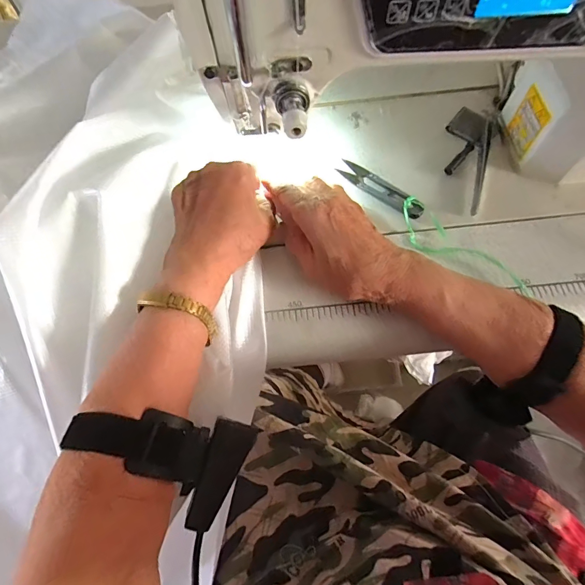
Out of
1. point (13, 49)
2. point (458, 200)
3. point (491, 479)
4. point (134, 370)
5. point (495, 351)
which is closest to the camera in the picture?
point (134, 370)

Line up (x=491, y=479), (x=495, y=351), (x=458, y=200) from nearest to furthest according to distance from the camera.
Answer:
(x=495, y=351), (x=458, y=200), (x=491, y=479)

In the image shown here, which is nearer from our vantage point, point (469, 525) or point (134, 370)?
point (134, 370)

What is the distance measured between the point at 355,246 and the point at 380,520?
0.916 feet

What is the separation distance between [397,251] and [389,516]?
0.881 ft

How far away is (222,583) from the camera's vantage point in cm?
38.3

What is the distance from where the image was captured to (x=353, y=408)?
2.946 feet

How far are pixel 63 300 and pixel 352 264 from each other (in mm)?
213

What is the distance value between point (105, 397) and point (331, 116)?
0.353 m

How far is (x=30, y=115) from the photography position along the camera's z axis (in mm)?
383

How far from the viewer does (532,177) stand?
364 mm

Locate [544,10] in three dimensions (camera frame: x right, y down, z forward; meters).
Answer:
(0.148, -0.165, 0.221)

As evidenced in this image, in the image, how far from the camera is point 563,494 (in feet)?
1.331

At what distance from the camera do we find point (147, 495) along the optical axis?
0.207 meters

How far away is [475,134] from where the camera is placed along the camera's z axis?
15.15 inches

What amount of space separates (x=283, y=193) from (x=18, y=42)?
1.430ft

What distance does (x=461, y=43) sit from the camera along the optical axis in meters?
0.231

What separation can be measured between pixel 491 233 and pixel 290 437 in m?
0.302

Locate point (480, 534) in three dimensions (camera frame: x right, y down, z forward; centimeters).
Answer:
(18.3, 23.6, 36.6)

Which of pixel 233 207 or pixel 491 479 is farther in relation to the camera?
pixel 491 479

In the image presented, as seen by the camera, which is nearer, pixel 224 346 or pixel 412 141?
pixel 224 346

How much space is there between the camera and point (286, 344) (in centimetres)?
31.9

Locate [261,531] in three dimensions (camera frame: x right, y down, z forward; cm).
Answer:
(-3.4, 25.6, 40.2)
